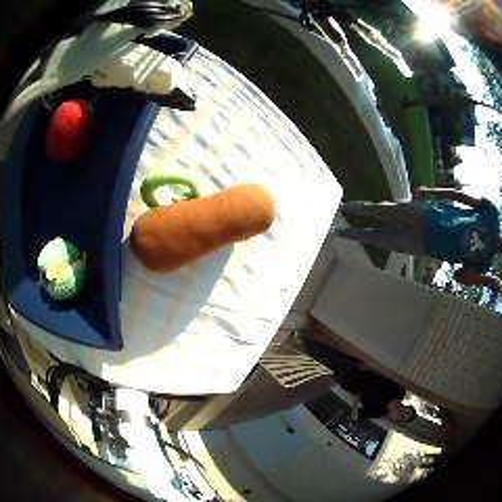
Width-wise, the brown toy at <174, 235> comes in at 68 mm.
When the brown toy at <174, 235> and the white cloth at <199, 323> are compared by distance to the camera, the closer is the brown toy.
